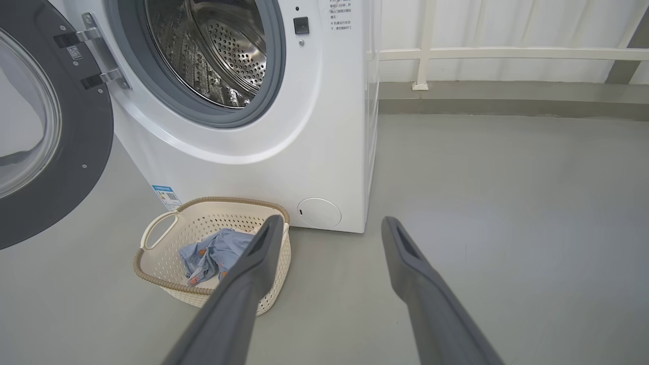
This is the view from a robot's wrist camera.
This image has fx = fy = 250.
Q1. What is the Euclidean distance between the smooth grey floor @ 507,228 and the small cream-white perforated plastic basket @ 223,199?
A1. roughly 0.665 m

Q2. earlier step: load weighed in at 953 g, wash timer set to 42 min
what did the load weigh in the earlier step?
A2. 953 g

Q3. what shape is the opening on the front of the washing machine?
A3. round

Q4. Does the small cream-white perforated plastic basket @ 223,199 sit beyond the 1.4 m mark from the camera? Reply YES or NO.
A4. NO

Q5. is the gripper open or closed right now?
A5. the gripper is open.

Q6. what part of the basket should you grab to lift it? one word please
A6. handle

